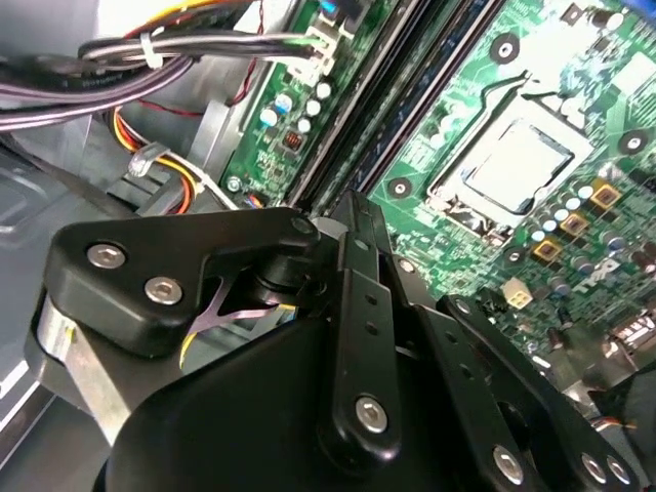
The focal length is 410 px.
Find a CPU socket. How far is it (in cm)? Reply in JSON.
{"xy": [520, 148], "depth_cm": 18.3}
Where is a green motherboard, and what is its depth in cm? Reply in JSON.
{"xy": [518, 194], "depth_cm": 19.5}
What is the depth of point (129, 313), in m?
0.068
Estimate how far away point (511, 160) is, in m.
0.187
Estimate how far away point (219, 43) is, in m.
0.129
